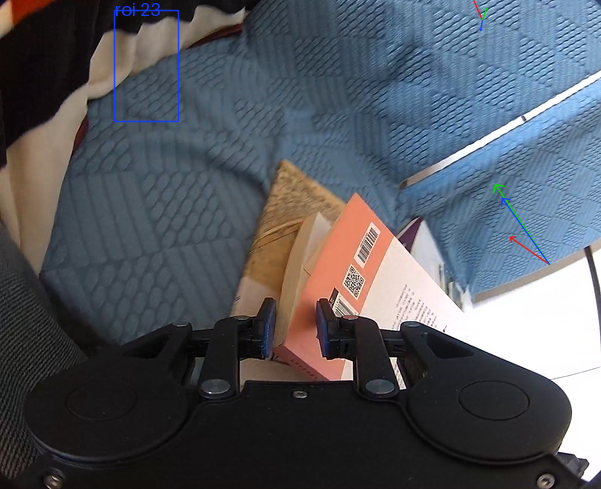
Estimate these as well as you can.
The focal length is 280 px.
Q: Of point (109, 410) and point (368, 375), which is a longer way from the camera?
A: That's point (368, 375).
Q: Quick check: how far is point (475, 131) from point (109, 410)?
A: My estimate is 47 centimeters.
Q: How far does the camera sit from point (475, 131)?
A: It's roughly 34 centimeters from the lens.
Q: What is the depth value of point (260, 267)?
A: It's 22 centimeters away.
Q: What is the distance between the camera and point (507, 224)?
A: Depth: 44 centimeters.
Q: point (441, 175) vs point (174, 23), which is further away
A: Probably point (441, 175).
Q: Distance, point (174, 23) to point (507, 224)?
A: Around 61 centimeters.
